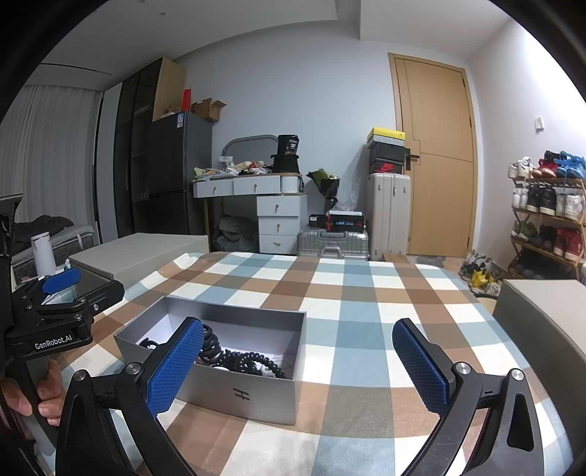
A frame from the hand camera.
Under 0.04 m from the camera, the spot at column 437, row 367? no
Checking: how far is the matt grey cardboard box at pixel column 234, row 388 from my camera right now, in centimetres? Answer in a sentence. In camera coordinates, the matt grey cardboard box at pixel column 234, row 388 has a depth of 14.4 cm.
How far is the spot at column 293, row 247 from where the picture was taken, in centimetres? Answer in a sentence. From the lens, the spot at column 293, row 247 is about 176.9 cm away.
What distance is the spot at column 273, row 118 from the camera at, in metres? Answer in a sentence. The spot at column 273, row 118 is at a depth of 1.919 m.
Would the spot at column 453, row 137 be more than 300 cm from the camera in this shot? no
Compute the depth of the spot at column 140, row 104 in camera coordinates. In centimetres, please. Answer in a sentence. The spot at column 140, row 104 sits 163.3 cm from the camera.
